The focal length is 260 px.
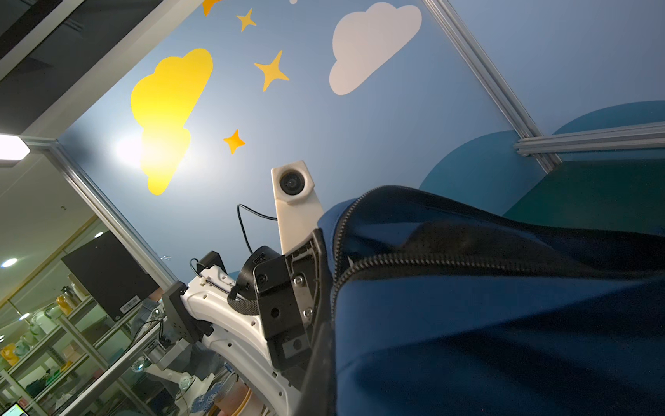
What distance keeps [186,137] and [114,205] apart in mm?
272

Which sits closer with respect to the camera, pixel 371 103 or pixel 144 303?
pixel 371 103

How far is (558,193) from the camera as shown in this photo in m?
0.611

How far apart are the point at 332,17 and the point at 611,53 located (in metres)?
0.603

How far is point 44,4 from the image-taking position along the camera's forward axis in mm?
1414

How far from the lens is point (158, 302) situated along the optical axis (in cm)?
89.4

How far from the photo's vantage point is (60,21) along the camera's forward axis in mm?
1487

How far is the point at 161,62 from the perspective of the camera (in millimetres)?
687

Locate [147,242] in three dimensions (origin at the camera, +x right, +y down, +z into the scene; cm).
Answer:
(-52.6, 8.8, 75.6)

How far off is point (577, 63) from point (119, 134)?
3.643 feet

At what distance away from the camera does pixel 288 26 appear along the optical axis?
2.236ft

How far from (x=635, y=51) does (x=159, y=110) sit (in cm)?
103.1

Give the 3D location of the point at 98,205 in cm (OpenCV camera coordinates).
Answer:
(-63.7, -1.0, 71.6)

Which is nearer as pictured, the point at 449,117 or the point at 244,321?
the point at 244,321

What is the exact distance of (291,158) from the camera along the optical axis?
28.85 inches

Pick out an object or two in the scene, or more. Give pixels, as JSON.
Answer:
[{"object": "jacket", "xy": [523, 333]}]

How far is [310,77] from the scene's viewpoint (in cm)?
70.2

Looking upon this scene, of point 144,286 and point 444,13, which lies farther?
point 144,286
